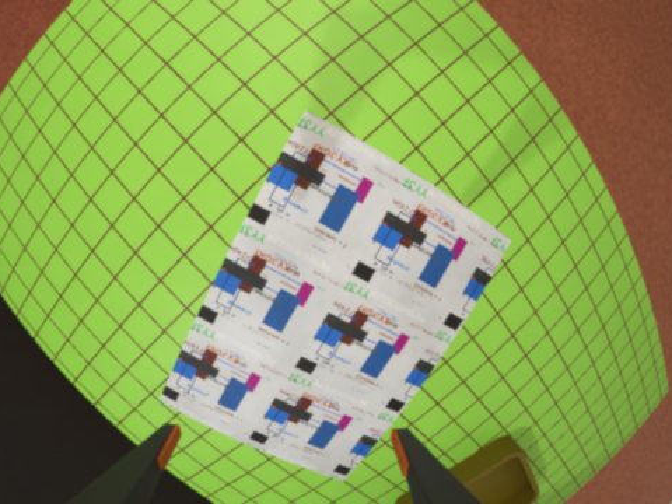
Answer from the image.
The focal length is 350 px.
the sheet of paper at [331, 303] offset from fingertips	0.030 meters to the right; 0.018 meters up; 0.149 meters forward
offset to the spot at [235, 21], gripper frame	0.049 meters to the left; 0.256 meters up; 0.145 meters forward
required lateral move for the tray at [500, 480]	Right
